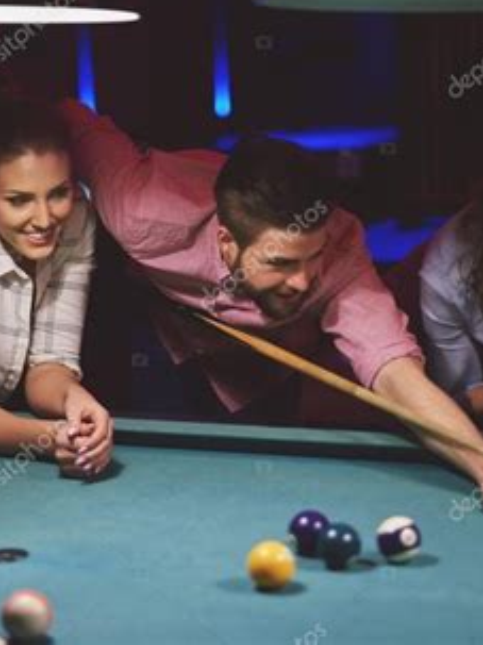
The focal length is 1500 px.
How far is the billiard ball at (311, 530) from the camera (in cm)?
254.7
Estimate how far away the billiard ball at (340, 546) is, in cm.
247.1
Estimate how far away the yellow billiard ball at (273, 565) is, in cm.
237.9
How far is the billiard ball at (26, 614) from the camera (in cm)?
214.1
